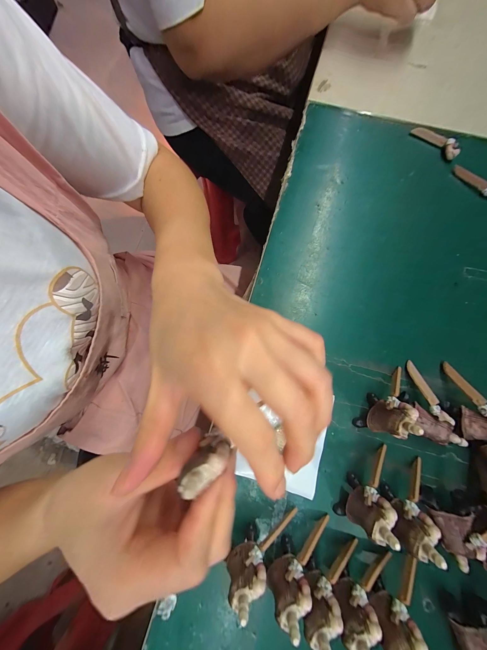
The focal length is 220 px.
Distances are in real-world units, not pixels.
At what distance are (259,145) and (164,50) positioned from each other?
272 mm

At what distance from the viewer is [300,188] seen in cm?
27.8

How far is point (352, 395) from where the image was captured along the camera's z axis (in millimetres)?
225

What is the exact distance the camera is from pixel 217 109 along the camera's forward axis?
1.609ft

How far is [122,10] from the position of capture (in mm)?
427

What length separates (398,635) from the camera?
15.4 centimetres

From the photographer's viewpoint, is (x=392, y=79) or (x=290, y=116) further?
(x=290, y=116)

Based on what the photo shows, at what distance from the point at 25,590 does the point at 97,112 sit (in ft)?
4.533

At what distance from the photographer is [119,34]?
523 mm

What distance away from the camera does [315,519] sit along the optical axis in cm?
20.3

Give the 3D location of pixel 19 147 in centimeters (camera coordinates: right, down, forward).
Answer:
(-15.1, -12.0, 14.5)

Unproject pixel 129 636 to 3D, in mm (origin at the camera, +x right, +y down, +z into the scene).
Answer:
(-300, 820, 569)

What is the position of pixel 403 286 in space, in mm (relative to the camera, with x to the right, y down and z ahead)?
(183, -44, 247)

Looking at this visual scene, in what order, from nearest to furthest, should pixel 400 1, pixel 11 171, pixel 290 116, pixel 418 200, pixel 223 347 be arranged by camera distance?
pixel 223 347 < pixel 11 171 < pixel 418 200 < pixel 400 1 < pixel 290 116

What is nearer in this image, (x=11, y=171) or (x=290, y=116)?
(x=11, y=171)

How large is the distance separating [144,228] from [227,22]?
939mm

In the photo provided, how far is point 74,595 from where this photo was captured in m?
0.667

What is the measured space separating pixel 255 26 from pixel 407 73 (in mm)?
287

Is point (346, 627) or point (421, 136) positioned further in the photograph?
point (421, 136)

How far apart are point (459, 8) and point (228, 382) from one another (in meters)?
0.830

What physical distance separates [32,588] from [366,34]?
5.616 ft

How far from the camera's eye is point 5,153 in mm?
137

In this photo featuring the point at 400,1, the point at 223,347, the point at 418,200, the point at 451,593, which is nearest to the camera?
the point at 223,347
